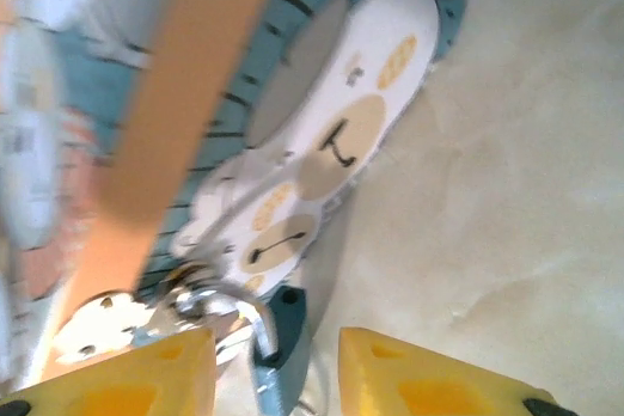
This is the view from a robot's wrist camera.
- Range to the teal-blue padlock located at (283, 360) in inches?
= 4.4
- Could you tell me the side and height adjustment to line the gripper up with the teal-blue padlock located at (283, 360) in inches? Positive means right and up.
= (0.1, -0.7)
